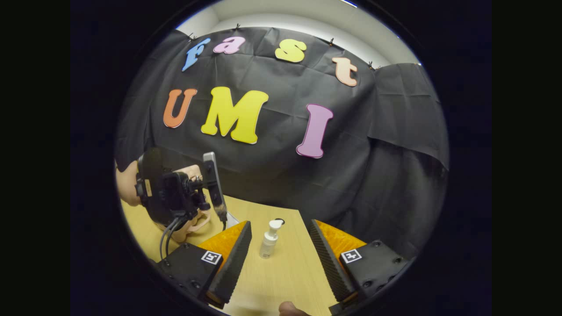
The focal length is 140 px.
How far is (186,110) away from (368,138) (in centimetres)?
122.8

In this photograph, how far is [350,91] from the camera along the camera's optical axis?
0.719 meters

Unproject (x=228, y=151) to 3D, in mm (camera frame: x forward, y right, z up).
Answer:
(747, -271, 124)

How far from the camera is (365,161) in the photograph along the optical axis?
864 mm

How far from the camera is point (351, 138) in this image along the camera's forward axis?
82.3 centimetres

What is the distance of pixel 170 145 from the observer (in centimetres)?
72.6

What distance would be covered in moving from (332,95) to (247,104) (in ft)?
1.649

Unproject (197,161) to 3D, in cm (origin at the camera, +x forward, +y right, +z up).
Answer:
(76.4, -47.7, 6.7)

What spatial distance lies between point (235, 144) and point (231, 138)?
0.136 ft

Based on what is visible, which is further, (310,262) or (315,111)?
(315,111)

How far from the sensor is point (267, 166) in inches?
30.81

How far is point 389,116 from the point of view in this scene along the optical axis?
68.6 cm

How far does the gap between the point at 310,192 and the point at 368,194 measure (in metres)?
0.421

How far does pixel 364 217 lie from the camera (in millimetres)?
831

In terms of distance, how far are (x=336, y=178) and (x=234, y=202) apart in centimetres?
65.1

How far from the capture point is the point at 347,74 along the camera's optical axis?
0.694m

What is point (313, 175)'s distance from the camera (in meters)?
0.841

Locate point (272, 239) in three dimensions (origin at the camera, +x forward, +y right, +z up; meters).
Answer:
(0.394, -0.017, -0.238)

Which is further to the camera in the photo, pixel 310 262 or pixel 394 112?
pixel 394 112

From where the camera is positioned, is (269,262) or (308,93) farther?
(308,93)

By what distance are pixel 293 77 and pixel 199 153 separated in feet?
2.469
